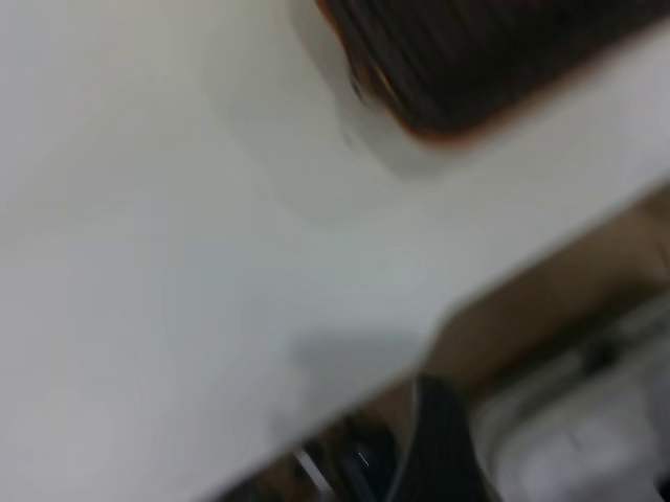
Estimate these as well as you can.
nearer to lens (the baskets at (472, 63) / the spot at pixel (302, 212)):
the baskets at (472, 63)
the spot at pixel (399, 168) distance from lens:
53.1cm
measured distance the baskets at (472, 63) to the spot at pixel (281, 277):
22.3cm
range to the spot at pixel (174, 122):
53.6cm
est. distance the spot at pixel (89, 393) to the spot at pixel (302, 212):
22.8cm
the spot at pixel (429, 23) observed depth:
45.9cm
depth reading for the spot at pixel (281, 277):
53.0cm
